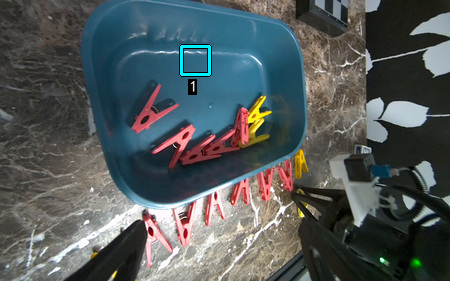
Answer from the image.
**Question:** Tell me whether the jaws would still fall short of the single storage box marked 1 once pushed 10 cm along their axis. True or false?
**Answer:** true

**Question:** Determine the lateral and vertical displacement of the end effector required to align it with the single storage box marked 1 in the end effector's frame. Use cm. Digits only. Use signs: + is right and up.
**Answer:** [-3.4, +7.7]

